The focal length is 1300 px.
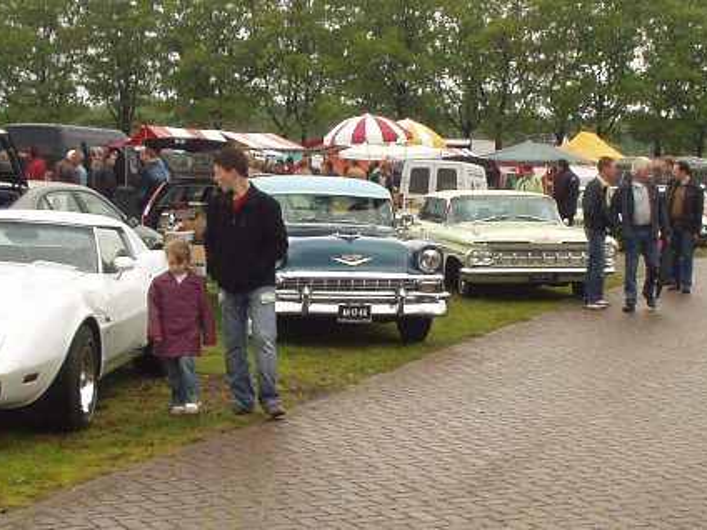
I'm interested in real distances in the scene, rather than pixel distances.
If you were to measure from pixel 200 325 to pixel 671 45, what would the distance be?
57.5 m

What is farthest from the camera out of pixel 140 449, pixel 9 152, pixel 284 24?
pixel 284 24

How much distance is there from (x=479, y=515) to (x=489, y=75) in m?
57.1

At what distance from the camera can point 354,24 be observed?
6137cm

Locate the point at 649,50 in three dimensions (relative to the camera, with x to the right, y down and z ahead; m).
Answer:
(14.62, -10.59, 63.50)

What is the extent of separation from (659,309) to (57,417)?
32.0 feet

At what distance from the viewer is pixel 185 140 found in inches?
809

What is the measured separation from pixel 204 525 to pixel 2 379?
1876 millimetres

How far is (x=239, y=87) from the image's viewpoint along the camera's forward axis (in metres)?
62.9

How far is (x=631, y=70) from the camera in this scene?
62731 mm

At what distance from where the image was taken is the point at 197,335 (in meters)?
8.77

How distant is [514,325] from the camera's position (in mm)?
14359

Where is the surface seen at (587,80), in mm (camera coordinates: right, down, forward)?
(11278, -8873, 61983)

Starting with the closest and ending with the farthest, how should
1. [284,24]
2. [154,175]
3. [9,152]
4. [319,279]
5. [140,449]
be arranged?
[140,449] < [319,279] < [9,152] < [154,175] < [284,24]

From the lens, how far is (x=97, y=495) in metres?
6.80

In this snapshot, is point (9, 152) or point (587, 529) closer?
point (587, 529)

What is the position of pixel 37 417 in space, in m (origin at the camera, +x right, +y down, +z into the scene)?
(-1.97, 0.95, 8.20)

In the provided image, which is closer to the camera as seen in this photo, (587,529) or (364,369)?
(587,529)

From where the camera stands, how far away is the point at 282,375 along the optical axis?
1075cm

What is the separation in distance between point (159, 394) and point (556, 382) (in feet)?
10.6

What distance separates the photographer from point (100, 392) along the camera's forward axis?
993 centimetres

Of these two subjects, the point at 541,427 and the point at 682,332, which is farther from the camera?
the point at 682,332

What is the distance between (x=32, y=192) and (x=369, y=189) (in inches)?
142
